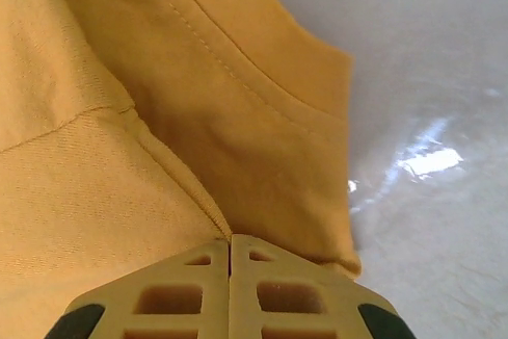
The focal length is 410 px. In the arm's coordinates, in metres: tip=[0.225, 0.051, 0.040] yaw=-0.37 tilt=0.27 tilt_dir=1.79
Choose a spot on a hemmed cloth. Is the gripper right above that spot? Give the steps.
Hemmed cloth: pixel (24, 71)
Where the gripper would land: (245, 207)
Error right in the image ~ -0.061 m
Error up in the image ~ 0.039 m
Image right, in the arm's axes = (cos(yaw), sin(yaw)) = (cos(-0.37), sin(-0.37)) = (0.932, -0.362)
Image up, in the arm's axes = (-sin(yaw), cos(yaw)) = (0.362, 0.932)
Move = error right * image right + error up * image up = -0.061 * (0.932, -0.362) + 0.039 * (0.362, 0.932) = (-0.043, 0.058) m
New position = tip + move = (0.225, 0.051) + (-0.043, 0.058) = (0.182, 0.109) m
Length of the move = sqrt((-0.043)**2 + 0.058**2) = 0.072 m
Lined up (within 0.02 m)? 0.072 >= 0.02, so no
